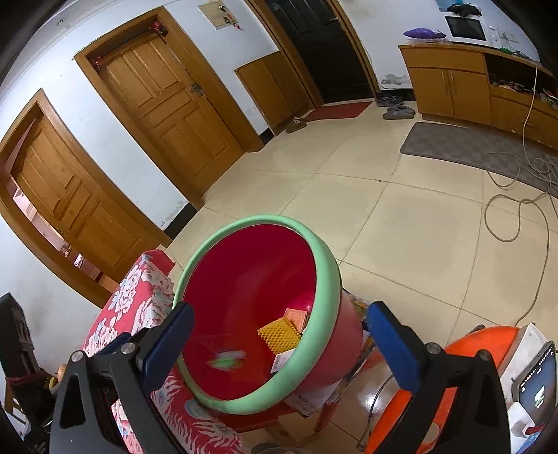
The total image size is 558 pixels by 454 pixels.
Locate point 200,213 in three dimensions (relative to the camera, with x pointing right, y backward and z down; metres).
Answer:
(-0.708, -1.808, -0.262)

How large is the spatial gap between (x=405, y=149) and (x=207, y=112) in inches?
73.72

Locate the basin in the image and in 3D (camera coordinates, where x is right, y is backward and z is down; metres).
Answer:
(328, 276), at (0.041, -0.176, 0.028)

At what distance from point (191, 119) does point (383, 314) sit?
227.8 centimetres

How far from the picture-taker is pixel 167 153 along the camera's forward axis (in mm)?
1690

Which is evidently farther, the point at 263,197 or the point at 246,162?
the point at 246,162

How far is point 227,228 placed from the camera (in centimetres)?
30.3

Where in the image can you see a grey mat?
(464, 147)

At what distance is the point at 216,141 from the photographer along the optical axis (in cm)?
201.3

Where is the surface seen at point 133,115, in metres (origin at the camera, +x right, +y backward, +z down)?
(-1.271, -1.286, -1.106)

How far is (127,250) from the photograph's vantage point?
1.749 m

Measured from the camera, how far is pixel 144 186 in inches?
57.94

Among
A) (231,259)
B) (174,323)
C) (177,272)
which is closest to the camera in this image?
(174,323)

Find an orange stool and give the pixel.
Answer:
(481, 346)

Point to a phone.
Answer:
(537,388)

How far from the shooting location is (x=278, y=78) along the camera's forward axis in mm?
1866

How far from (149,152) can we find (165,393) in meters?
1.812

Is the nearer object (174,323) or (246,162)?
(174,323)

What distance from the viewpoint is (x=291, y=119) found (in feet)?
7.197

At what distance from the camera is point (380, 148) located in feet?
3.777

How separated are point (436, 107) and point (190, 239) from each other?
2081mm
